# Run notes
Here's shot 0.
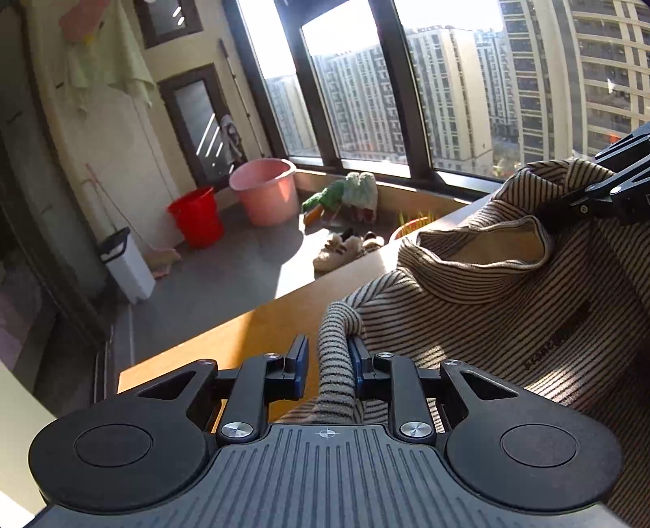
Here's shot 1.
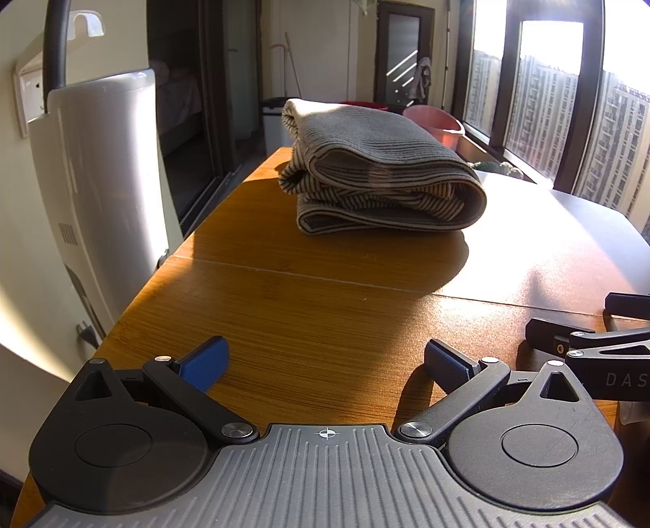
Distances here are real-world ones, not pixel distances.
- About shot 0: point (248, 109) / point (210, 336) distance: 7.1 feet.
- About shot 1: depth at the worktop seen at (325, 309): 0.6 feet.
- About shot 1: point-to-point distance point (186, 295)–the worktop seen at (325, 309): 0.3 feet.
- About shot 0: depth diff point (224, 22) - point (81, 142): 0.8 feet.
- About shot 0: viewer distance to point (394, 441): 0.2 feet.
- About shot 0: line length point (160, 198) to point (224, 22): 4.6 feet.
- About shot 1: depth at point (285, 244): 0.7 feet.
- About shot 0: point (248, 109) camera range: 6.5 feet.
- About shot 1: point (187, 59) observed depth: 5.1 feet.
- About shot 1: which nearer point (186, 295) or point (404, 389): Point (404, 389).
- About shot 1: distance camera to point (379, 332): 0.5 feet.
